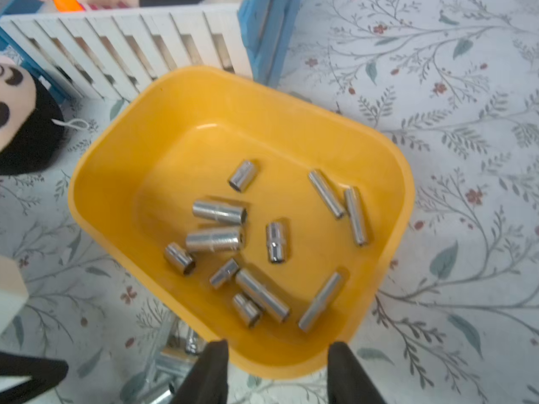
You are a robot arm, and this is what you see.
- how far ahead of the gripper tips is the storage box near 99,55 along its axis
Report lengths in metres. Return JSON.
- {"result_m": 0.27}
- Calculate the end-effector-frame translation, excluding approach, that aligns the gripper with the storage box near 99,55. Report lengths in metres. Return JSON. Use signs: + is right and down.
- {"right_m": -0.19, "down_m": -0.08}
